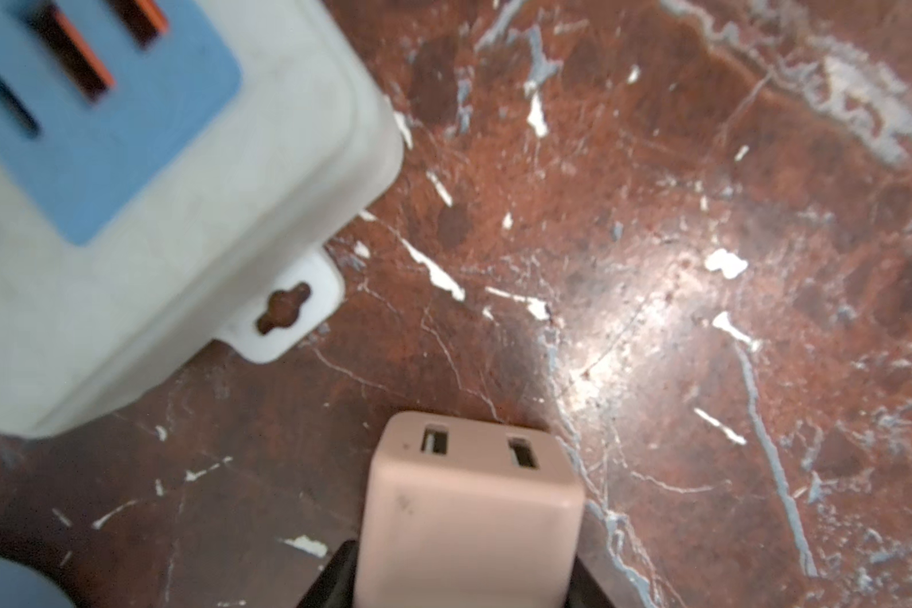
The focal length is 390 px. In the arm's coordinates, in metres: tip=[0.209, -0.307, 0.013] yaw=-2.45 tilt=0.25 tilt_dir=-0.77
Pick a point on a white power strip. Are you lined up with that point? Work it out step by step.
White power strip: pixel (86, 268)
Spot straight below the gripper: (454, 565)
Gap right in the image: about -0.052 m
Gap up in the image: about 0.068 m
Image right, in the arm's axes = (cos(yaw), sin(yaw)) = (cos(-2.45), sin(-2.45)) = (-0.770, -0.638)
Image up, in the arm's axes = (-sin(yaw), cos(yaw)) = (0.638, -0.770)
Move = gap right * image right + gap up * image up = -0.052 * (-0.770, -0.638) + 0.068 * (0.638, -0.770) = (0.083, -0.019) m
Target = tip + move = (0.209, -0.307) + (0.083, -0.019) = (0.292, -0.326) m
Length of the move = sqrt(0.083^2 + (-0.019)^2) = 0.085 m
Lined up (within 0.02 m)? 0.085 >= 0.02, so no
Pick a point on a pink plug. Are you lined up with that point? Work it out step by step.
Pink plug: pixel (468, 523)
Spot straight below the gripper: (454, 565)
Gap right in the image: about 0.003 m
Gap up in the image: about 0.026 m
Image right, in the arm's axes = (cos(yaw), sin(yaw)) = (cos(-2.45), sin(-2.45)) = (-0.770, -0.638)
Image up, in the arm's axes = (-sin(yaw), cos(yaw)) = (0.638, -0.770)
Move = gap right * image right + gap up * image up = 0.003 * (-0.770, -0.638) + 0.026 * (0.638, -0.770) = (0.014, -0.022) m
Target = tip + move = (0.209, -0.307) + (0.014, -0.022) = (0.223, -0.329) m
Length of the move = sqrt(0.014^2 + (-0.022)^2) = 0.026 m
Lined up (within 0.02 m)? 0.026 >= 0.02, so no
